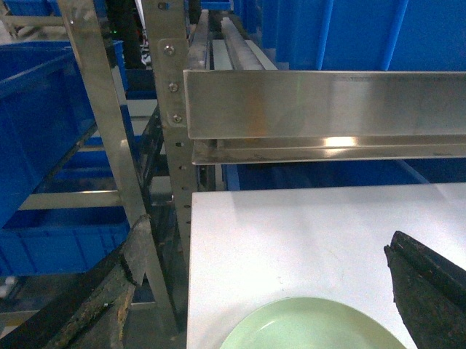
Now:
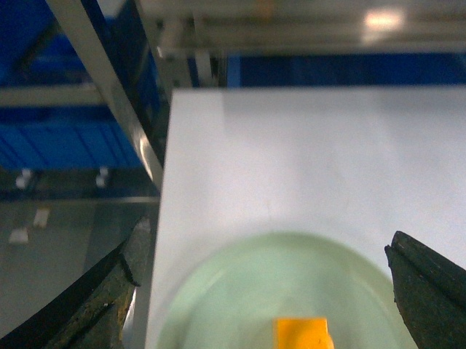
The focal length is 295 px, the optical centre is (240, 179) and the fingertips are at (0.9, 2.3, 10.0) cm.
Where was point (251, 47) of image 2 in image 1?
[259, 161]
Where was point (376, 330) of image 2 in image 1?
out of view
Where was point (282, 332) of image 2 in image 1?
out of view
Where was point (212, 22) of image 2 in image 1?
[228, 142]
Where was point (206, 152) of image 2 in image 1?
[224, 239]
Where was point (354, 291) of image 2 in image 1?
[363, 348]
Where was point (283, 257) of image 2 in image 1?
[299, 320]
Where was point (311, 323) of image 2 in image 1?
out of view
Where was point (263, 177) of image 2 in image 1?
[273, 256]
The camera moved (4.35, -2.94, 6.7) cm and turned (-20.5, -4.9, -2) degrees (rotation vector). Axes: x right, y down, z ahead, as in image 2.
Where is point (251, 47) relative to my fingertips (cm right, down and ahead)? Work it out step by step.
Match in image 1: (259, 161)
Lens distortion: small
Corrected for the turn = (259, 161) rotated by (20.5, 4.9, 2) degrees = (290, 48)
Disparity in x = 290 - 251 = 39 px
Pixels from centre = 290 - 240 = 50 px
Depth = (focal length · move right - pixels from centre · move ahead) / disparity = (295 · 4.35 - 50 · 6.7) / 39 = (1283.25 - 335) / 39 = 948.25 / 39 = 24.3 cm
Right of the camera = (x - centre x) · depth / focal length = (251 - 240) · 24.3 / 295 = 0.9 cm
Down from the camera = (y - centre y) · depth / focal length = (47 - 179) · 24.3 / 295 = -10.9 cm
From the fingertips = (right, down, depth) - fingertips = (0.9, -10.9, 24.3) - (0.9, 2.3, 10.0) = (0.0, -13.2, 14.3) cm
Between the fingers? no
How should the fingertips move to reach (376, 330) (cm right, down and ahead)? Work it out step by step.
Match in image 1: out of view, so can't triangulate
Estimated depth ≈ 19.9 cm
Right of the camera ≈ 9.2 cm
Down from the camera ≈ 10.4 cm
From the fingertips = (right, down, depth) - fingertips = (9.2, 10.4, 19.9) - (0.9, 2.3, 10.0) = (8.3, 8.1, 9.9) cm
Between the fingers? no
